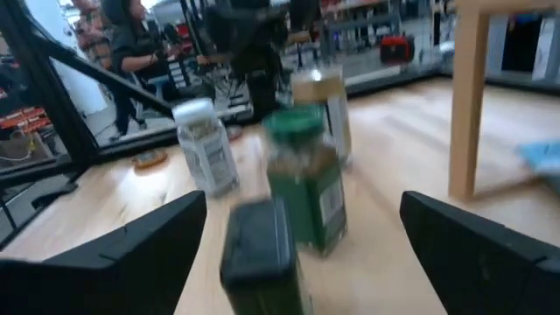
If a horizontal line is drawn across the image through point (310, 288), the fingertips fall above it.
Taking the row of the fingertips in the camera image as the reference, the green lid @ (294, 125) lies above it.
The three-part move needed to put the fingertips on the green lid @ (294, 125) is 0.0 centimeters to the left, 1.0 centimeters up and 7.9 centimeters forward.
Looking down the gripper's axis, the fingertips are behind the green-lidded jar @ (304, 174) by 7.5 centimeters.
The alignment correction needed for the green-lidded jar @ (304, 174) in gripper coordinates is 0.6 centimeters to the right and 2.2 centimeters down.
